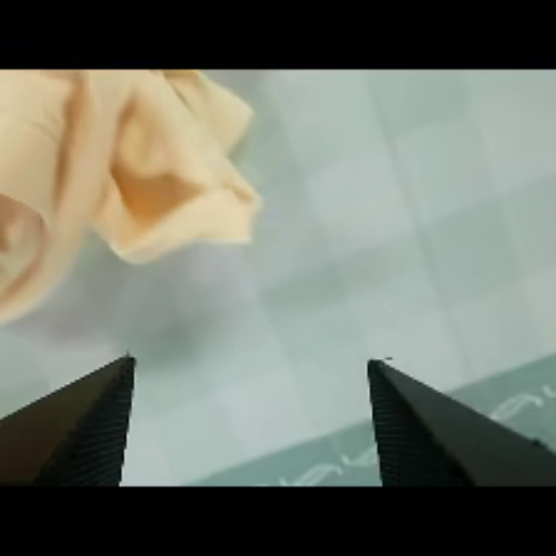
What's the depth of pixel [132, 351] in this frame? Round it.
about 29 cm
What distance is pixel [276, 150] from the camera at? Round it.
about 26 cm
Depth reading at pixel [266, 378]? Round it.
about 29 cm
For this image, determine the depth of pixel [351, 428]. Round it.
about 30 cm
